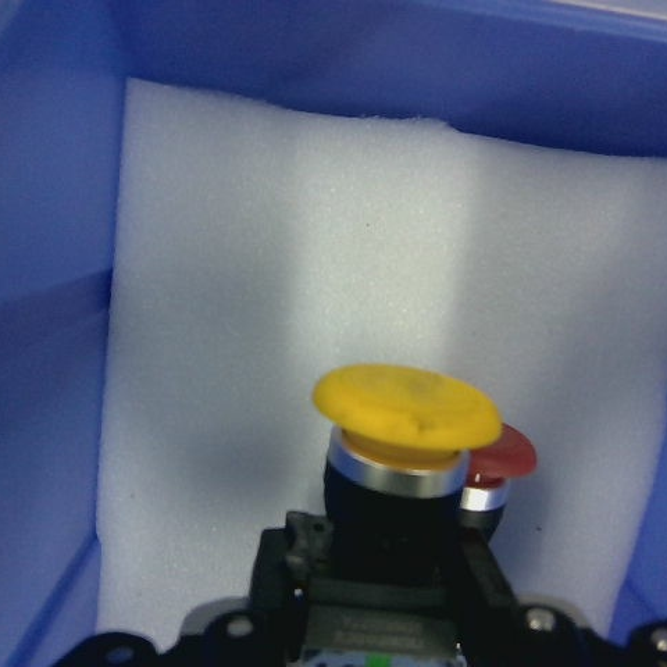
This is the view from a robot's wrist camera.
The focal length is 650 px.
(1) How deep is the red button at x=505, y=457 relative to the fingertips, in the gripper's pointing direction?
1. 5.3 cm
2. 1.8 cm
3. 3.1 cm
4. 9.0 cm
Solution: 2
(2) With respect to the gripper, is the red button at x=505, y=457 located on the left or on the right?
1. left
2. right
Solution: 2
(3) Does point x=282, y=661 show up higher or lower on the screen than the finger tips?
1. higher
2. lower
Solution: 2
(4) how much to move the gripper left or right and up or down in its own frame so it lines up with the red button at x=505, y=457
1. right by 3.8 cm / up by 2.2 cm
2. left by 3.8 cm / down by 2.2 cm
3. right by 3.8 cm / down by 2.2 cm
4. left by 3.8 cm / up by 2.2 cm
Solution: 1
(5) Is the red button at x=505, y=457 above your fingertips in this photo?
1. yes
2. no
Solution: 1
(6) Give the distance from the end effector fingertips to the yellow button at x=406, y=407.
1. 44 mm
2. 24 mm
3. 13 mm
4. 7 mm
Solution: 1
